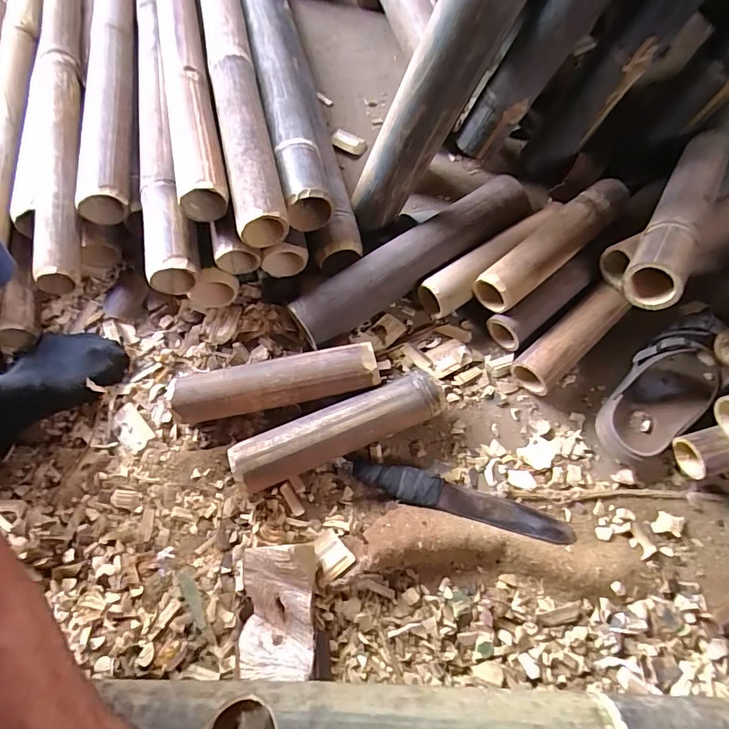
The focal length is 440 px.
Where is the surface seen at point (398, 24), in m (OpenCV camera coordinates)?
(0.039, -0.381, 0.497)

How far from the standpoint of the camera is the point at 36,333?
1.843 ft

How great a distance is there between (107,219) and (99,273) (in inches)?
3.69

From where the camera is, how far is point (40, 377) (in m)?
0.517

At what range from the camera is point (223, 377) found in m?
0.514

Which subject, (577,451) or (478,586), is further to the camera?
(577,451)

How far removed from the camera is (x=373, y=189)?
58.5 centimetres

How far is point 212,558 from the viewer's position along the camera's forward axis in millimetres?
486

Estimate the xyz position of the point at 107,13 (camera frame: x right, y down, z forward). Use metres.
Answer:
(-0.379, -0.518, 0.654)

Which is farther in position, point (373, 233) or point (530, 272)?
point (373, 233)

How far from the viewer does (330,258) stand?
0.589 metres

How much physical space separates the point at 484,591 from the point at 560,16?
2.254 feet

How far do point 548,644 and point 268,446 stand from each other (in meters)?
0.356

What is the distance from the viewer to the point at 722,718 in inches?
14.13

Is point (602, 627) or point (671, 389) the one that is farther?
point (671, 389)

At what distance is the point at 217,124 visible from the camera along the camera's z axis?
54.1cm

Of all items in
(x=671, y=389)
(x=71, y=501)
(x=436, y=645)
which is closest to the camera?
(x=436, y=645)

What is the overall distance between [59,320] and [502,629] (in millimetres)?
660

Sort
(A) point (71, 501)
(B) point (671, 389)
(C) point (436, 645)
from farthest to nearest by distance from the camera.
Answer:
(B) point (671, 389), (A) point (71, 501), (C) point (436, 645)

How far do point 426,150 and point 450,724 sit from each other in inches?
22.06

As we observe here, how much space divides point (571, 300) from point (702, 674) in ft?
1.398

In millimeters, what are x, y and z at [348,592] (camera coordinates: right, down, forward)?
(-17, 242, 470)

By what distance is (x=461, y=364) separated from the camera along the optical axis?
579 millimetres
